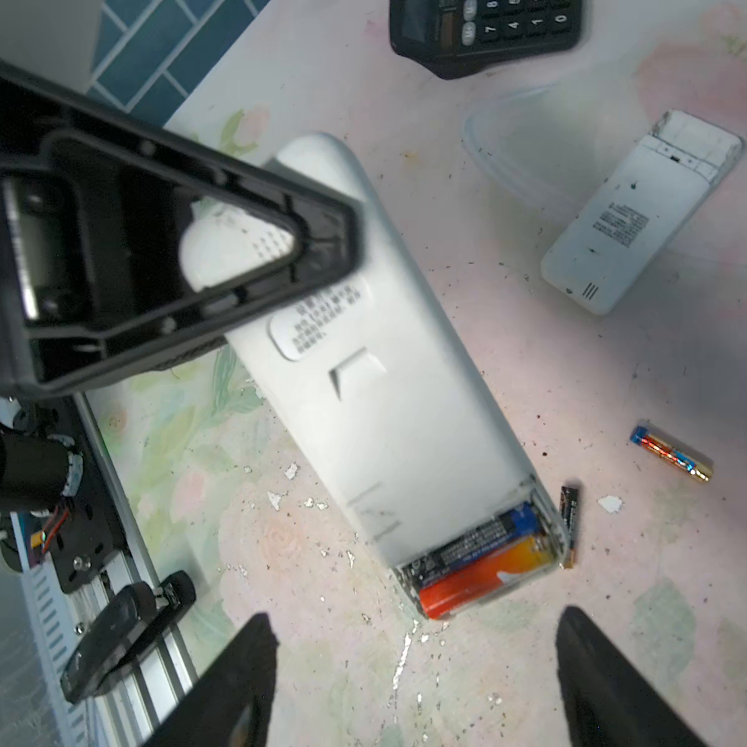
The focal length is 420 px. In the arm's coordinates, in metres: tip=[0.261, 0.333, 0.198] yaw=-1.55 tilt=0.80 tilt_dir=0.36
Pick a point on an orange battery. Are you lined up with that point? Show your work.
Orange battery: at (496, 569)
Spot straight below the gripper: (436, 609)
Offset right in the picture ≈ 0.016 m
Offset up in the picture ≈ 0.010 m
Picture right, in the arm's axes = (cos(yaw), sin(yaw)) = (cos(-1.55), sin(-1.55)) = (0.021, -1.000)
Picture up, in the arm's axes = (-sin(yaw), cos(yaw)) = (1.000, 0.021)
Move = offset right × picture right + offset up × picture up = 0.016 × (0.021, -1.000) + 0.010 × (1.000, 0.021) = (0.010, -0.016) m
Target = tip + move = (0.261, 0.333) + (0.010, -0.016) = (0.271, 0.317) m
Length of the move = √(0.010² + (-0.016)²) = 0.019 m
Lined up (within 0.02 m)? 0.019 < 0.02, so yes
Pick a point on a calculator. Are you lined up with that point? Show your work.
Calculator: at (455, 35)
Spot straight below the gripper: (436, 609)
Offset right in the picture ≈ -0.007 m (measured in the arm's xy plane; from this camera angle, the point appears right of the landing spot)
Offset up in the picture ≈ 0.364 m
Picture right, in the arm's axes = (cos(yaw), sin(yaw)) = (cos(-1.55), sin(-1.55)) = (0.021, -1.000)
Picture up, in the arm's axes = (-sin(yaw), cos(yaw)) = (1.000, 0.021)
Move = offset right × picture right + offset up × picture up = -0.007 × (0.021, -1.000) + 0.364 × (1.000, 0.021) = (0.364, 0.015) m
Target = tip + move = (0.261, 0.333) + (0.364, 0.015) = (0.625, 0.348) m
Length of the move = √(0.364² + 0.015²) = 0.364 m
Lined up (within 0.02 m)? 0.364 ≥ 0.02, so no
